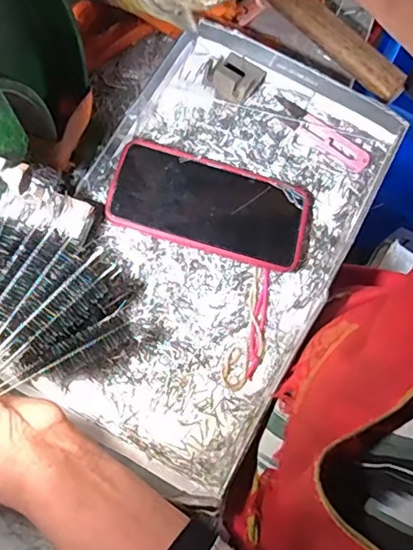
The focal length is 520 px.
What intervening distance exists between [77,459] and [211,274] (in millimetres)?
187

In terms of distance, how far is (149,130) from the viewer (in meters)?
0.458

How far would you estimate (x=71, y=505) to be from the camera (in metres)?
0.281

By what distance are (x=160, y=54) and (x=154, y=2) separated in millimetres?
152

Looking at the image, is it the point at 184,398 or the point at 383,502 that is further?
the point at 184,398

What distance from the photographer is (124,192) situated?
41.3 cm

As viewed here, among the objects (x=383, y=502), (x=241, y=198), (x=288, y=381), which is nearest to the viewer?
(x=383, y=502)

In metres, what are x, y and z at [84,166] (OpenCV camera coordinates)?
(-0.105, -0.093, 0.444)

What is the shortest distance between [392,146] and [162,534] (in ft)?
1.203

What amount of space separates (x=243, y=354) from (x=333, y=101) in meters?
0.240

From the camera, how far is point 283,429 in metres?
0.382

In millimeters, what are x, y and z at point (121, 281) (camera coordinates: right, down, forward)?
(-67, 5, 409)

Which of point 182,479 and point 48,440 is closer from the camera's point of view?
point 48,440

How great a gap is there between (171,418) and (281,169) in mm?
230

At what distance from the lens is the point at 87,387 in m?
0.404

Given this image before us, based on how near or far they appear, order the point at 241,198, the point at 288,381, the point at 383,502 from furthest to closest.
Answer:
the point at 241,198 → the point at 288,381 → the point at 383,502

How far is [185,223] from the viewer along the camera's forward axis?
415mm

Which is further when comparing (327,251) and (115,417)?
(327,251)

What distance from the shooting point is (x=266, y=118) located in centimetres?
46.9

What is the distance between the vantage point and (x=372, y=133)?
0.474 meters

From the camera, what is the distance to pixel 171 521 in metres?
0.319

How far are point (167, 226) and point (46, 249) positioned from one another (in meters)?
0.101

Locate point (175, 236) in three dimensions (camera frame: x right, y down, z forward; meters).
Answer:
(-0.025, -0.031, 0.412)
